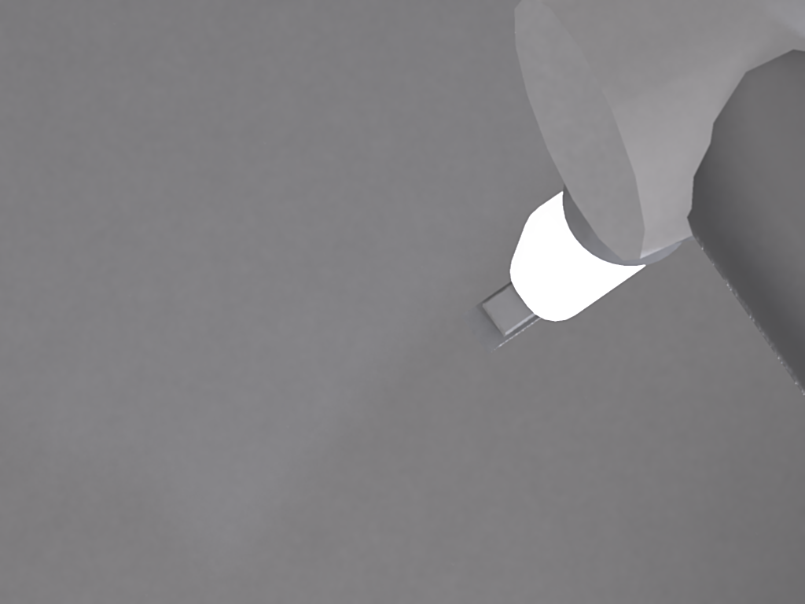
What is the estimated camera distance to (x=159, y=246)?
1.479m

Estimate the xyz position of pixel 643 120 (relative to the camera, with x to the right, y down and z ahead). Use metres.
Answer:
(0.047, -0.036, 0.258)

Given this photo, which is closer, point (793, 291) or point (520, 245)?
point (793, 291)

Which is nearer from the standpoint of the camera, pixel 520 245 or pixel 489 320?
pixel 520 245

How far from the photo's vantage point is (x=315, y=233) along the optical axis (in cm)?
148.1

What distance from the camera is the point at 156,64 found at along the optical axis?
1526 mm

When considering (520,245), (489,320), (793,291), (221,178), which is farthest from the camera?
(221,178)

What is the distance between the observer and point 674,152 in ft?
0.855

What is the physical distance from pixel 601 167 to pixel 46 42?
4.463 feet

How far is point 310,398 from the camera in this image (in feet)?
4.728

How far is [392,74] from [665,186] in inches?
50.46

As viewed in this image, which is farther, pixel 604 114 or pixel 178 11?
pixel 178 11

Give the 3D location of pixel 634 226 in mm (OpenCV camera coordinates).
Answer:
(49, -16, 276)

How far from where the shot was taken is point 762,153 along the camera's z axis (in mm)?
253

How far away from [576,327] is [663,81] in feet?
3.967

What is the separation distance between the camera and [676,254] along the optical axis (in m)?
1.474

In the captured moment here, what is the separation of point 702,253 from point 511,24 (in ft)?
1.136

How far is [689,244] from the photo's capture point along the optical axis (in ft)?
4.843

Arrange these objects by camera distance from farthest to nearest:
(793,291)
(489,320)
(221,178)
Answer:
(221,178) → (489,320) → (793,291)

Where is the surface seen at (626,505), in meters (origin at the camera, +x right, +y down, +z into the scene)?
(0.241, 0.219, 1.415)

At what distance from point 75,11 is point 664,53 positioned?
1.384 m

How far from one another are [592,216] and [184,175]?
1232 mm

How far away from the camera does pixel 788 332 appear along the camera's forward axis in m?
0.249
